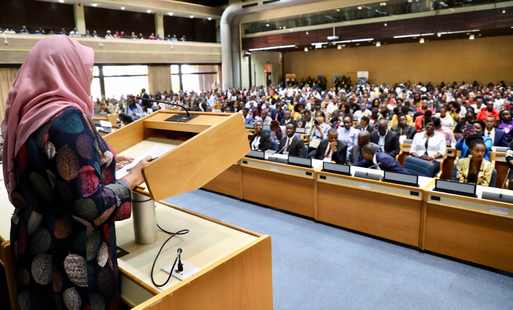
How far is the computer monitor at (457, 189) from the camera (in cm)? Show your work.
Edges: (434, 184), (476, 191)
Real size ≈ 38.0 cm
Size in pixels = √((476 - 434)² + (191 - 184)²) = 43 px
Focal length ≈ 360 px
Distance = focal length × real size / size in pixels = 360 × 38.0 / 43 = 318.1 cm
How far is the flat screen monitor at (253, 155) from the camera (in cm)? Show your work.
Edges: (245, 155), (265, 159)
Real size ≈ 27.9 cm
Size in pixels = √((265 - 245)² + (159 - 155)²) = 20 px
Distance = focal length × real size / size in pixels = 360 × 27.9 / 20 = 502.2 cm
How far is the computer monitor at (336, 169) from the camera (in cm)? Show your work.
Edges: (322, 166), (350, 170)
Real size ≈ 31.8 cm
Size in pixels = √((350 - 322)² + (170 - 166)²) = 28 px
Distance = focal length × real size / size in pixels = 360 × 31.8 / 28 = 408.9 cm
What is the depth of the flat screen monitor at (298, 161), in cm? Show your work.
Edges: (287, 159), (311, 163)
Real size ≈ 30.2 cm
Size in pixels = √((311 - 287)² + (163 - 159)²) = 24 px
Distance = focal length × real size / size in pixels = 360 × 30.2 / 24 = 453.0 cm
